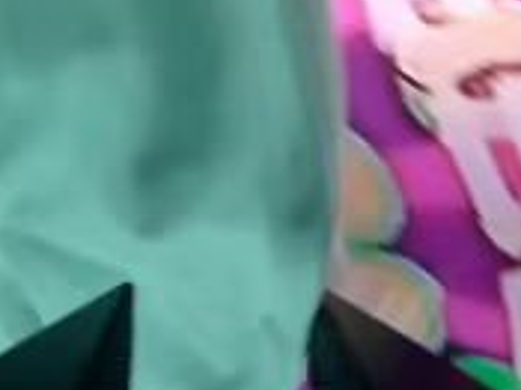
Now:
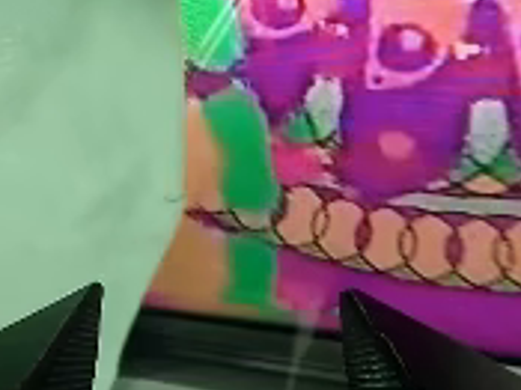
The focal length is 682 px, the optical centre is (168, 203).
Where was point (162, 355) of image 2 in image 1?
out of view
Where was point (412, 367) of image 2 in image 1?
on the gripper
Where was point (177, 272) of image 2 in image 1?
out of view
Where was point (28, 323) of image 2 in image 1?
on the gripper
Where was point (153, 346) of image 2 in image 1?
out of view
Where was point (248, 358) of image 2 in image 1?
out of view
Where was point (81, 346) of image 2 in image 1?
on the gripper
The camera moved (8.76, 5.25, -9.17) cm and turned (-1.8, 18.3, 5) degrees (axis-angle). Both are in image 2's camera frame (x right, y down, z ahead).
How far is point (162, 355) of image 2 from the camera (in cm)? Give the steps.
In image 1: out of view, so can't triangulate
Depth ≈ 35.0 cm
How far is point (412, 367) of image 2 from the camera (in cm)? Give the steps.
In image 1: it moves with the camera, so can't triangulate
Depth ≈ 12.2 cm
